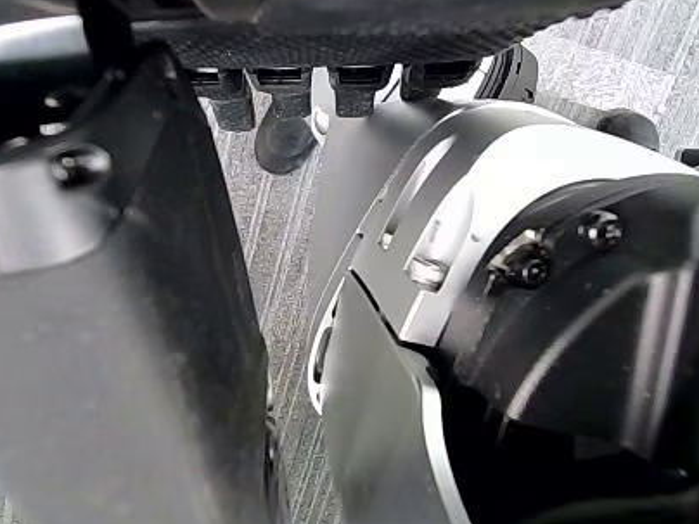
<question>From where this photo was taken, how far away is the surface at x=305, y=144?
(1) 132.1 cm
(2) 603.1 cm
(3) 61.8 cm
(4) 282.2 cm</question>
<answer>3</answer>
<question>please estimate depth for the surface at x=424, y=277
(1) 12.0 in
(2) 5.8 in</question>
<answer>2</answer>
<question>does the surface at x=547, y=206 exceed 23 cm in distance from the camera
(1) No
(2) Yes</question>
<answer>1</answer>
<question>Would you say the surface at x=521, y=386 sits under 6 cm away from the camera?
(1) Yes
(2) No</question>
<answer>2</answer>
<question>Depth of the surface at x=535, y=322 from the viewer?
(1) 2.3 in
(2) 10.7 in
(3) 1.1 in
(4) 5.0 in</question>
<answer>4</answer>
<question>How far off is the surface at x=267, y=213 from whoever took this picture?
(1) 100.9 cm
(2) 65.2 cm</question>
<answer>2</answer>
